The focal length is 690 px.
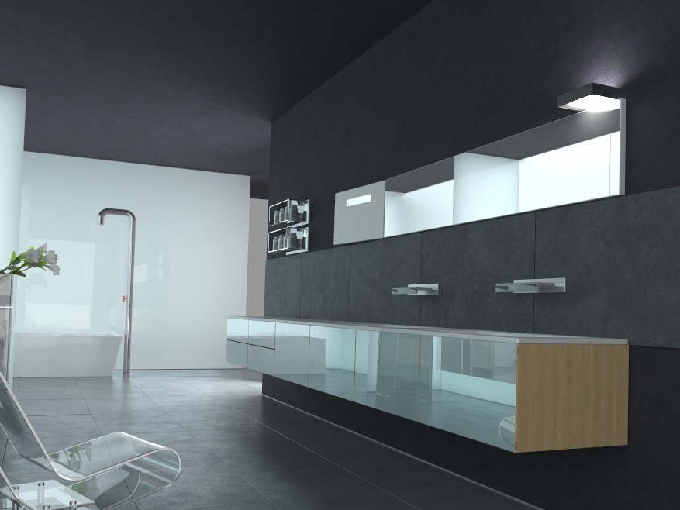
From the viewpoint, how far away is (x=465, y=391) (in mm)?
3709

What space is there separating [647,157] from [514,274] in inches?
47.4

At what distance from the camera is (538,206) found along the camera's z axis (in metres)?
4.34

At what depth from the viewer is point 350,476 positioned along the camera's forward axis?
4.89 metres

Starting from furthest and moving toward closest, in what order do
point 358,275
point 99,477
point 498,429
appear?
point 358,275 → point 99,477 → point 498,429

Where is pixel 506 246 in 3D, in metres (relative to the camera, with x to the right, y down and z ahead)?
(1.12, -0.06, 4.64)

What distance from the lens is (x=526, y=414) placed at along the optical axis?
3333 mm

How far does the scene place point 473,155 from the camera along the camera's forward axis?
5.04 m

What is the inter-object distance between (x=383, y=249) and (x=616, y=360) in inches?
117

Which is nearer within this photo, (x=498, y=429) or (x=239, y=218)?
(x=498, y=429)

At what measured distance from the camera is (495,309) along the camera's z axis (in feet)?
15.4

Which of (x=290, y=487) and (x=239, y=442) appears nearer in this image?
(x=290, y=487)

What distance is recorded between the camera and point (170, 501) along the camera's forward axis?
412cm

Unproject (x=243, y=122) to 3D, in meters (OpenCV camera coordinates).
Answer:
(-1.36, -1.86, 9.72)

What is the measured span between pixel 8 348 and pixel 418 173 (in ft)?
16.3

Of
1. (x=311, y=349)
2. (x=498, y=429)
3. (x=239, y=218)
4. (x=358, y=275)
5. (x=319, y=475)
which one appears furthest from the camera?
(x=239, y=218)

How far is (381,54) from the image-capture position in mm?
6638

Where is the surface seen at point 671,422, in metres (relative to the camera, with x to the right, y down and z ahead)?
(1.64, 0.83, 3.37)

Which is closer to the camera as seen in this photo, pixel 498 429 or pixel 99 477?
pixel 498 429

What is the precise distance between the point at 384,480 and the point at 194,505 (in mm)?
1411

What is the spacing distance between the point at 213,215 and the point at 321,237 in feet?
19.4

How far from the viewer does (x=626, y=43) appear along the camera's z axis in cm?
382

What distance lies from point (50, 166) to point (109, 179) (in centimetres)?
100
